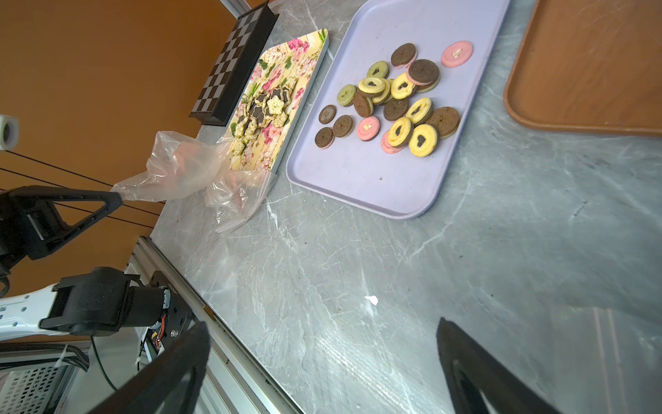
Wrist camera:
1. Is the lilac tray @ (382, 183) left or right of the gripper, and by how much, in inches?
right by 2.6 inches
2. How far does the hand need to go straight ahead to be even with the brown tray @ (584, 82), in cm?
approximately 14.5 centimeters
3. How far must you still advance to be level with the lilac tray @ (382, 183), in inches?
approximately 7.2 inches
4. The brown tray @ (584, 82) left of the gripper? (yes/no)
no
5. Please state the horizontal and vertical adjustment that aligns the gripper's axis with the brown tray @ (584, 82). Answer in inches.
right by 8.2 inches; up by 3.3 inches
